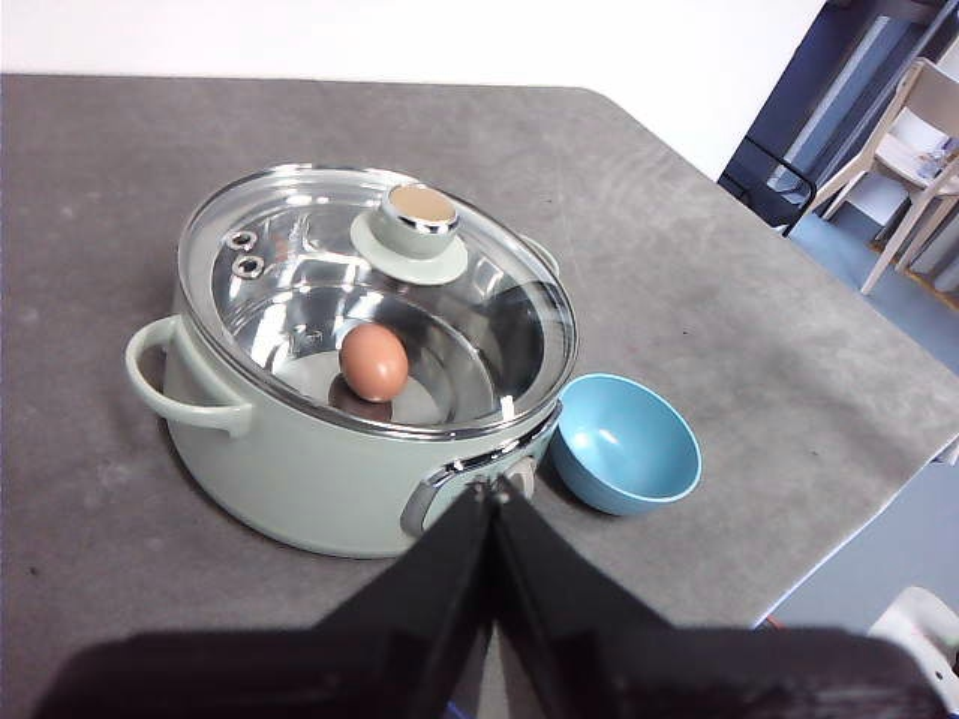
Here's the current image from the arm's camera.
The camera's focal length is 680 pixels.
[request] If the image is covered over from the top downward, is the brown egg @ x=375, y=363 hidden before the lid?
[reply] no
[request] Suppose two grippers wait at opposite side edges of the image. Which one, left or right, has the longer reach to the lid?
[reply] right
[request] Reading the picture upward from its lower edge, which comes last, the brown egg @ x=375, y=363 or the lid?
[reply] the lid
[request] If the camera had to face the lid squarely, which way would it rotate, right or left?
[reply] left
